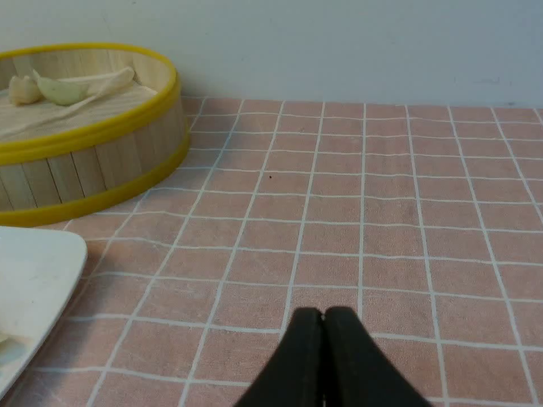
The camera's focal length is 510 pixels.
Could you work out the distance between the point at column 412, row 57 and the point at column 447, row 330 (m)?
~0.342 m
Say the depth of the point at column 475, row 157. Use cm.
It's roughly 46.4 cm from the lens.
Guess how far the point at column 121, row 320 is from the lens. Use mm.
Estimated at 318 mm.
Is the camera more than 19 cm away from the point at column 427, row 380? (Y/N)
Y.
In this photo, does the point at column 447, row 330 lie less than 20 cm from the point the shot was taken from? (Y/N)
N.
